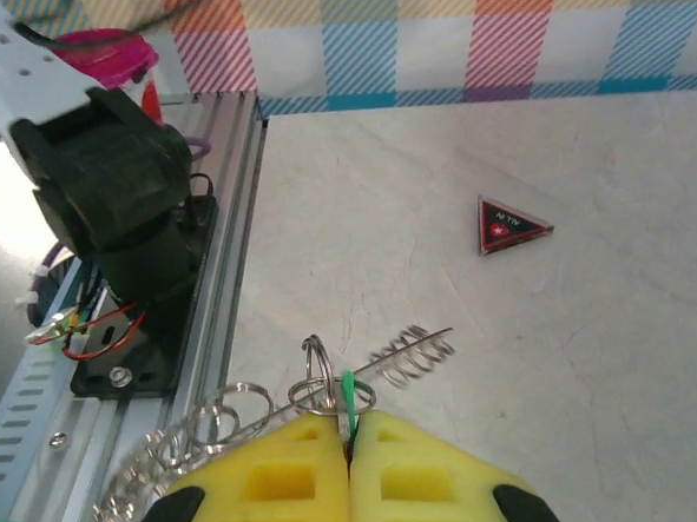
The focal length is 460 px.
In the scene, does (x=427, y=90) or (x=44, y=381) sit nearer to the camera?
(x=44, y=381)

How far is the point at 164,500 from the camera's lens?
6.1 centimetres

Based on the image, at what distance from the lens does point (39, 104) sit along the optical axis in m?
0.255

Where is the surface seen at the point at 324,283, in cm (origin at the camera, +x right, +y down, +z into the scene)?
(-1.8, 1.8, 36.2)

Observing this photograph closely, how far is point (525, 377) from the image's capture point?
300mm

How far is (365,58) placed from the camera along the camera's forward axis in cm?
55.8

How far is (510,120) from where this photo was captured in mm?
510

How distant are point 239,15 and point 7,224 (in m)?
0.325

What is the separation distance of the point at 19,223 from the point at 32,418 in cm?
21.8

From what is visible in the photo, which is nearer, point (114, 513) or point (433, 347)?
point (114, 513)

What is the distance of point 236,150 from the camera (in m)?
0.494

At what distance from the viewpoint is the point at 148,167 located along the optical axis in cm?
26.0

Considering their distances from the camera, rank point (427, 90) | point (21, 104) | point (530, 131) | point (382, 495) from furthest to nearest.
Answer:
point (427, 90)
point (530, 131)
point (21, 104)
point (382, 495)

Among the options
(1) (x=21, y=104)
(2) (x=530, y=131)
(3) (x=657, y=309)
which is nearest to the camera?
(1) (x=21, y=104)

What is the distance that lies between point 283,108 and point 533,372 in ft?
1.483

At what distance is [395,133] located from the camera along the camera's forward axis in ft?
1.643

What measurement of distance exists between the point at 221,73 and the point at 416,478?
1.909 feet

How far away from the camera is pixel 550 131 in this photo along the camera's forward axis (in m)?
0.493

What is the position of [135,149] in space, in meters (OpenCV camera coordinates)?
(-0.120, -0.063, 0.257)

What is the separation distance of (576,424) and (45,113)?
13.94 inches

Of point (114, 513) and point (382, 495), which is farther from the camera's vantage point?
point (114, 513)

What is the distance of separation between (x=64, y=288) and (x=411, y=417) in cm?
29.1

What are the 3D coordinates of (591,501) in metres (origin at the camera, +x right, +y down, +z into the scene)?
(0.131, 0.130, 0.249)
